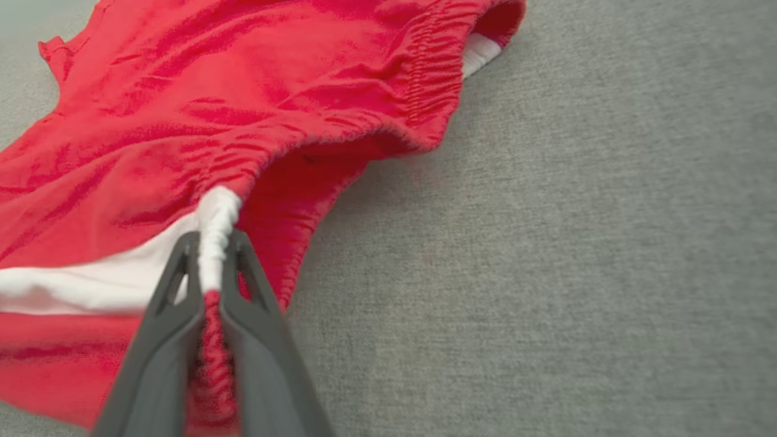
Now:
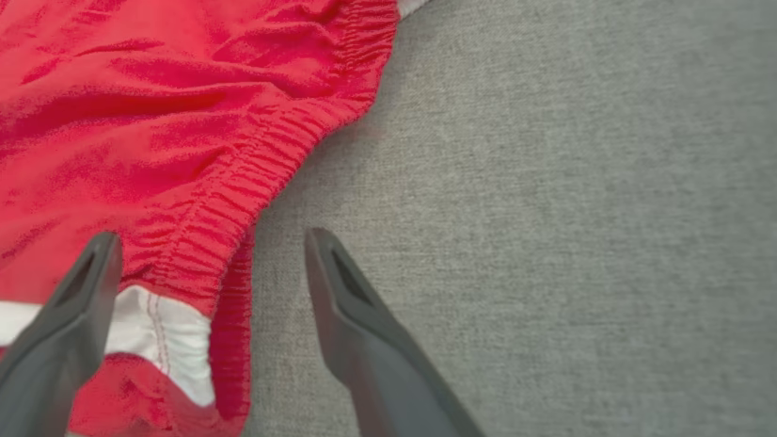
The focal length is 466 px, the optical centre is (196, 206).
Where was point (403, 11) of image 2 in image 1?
[463, 71]
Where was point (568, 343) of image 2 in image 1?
[658, 419]
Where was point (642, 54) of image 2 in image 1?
[713, 117]
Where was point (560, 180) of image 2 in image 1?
[638, 249]
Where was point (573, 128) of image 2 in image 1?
[647, 195]
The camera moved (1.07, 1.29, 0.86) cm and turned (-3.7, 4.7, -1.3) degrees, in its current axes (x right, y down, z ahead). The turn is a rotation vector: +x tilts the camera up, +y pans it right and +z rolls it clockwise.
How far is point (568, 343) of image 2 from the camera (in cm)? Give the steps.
Match in image 1: (658, 419)
Lens distortion: too large to triangulate
Estimated depth ≈ 10.7 cm
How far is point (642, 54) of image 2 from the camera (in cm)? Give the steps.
Match in image 1: (713, 117)
Lens distortion: too large to triangulate
Estimated depth ≈ 13.0 cm
